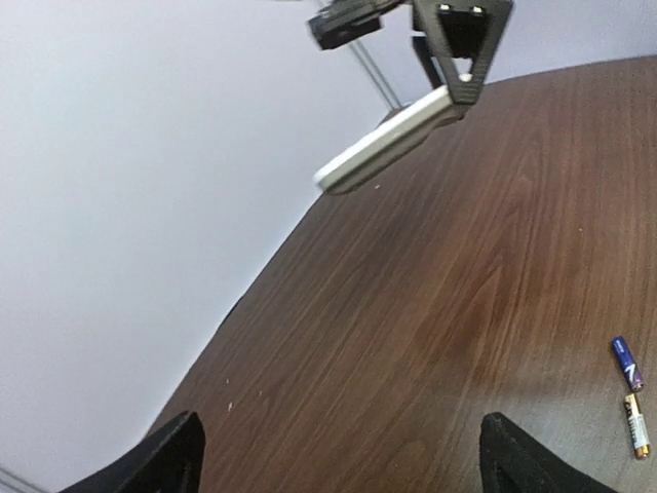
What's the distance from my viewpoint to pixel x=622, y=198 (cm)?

26.1 centimetres

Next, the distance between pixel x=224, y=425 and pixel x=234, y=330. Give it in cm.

17.9 centimetres

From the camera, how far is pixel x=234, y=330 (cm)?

54.2 centimetres

